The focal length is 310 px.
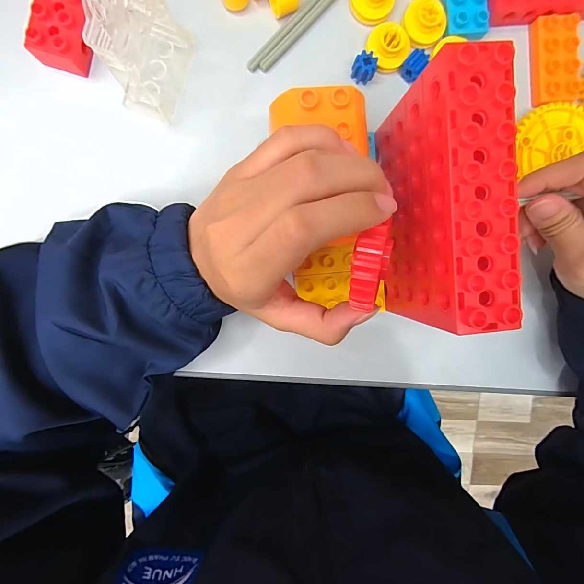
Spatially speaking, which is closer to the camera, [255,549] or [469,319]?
[469,319]

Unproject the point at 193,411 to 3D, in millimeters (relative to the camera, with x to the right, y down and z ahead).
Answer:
(-118, 142, 376)

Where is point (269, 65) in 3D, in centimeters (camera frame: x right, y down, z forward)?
(-1.7, -16.9, 23.5)

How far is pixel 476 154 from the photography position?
0.472 feet

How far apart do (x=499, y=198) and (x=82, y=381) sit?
0.250 m

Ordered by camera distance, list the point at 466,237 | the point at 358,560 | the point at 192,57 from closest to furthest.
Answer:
the point at 466,237, the point at 358,560, the point at 192,57

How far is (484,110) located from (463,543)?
0.858 ft

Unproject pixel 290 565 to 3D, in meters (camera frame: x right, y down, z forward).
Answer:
(-0.001, 0.179, 0.206)

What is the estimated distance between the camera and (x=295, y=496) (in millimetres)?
253

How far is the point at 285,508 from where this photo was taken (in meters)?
0.243

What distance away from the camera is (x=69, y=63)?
0.214 meters

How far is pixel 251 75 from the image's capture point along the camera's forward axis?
23.7 cm

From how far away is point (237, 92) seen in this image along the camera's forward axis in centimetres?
23.8

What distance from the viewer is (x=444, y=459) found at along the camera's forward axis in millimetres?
381

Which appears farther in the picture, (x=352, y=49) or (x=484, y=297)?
(x=352, y=49)

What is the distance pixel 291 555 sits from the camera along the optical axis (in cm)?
21.1

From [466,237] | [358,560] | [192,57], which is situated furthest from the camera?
[192,57]

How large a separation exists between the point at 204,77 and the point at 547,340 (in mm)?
350

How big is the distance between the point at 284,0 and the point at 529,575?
0.411m

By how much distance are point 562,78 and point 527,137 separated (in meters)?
0.054

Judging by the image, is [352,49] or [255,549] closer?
[255,549]

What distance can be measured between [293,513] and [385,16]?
15.13 inches

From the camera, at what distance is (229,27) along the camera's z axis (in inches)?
9.22
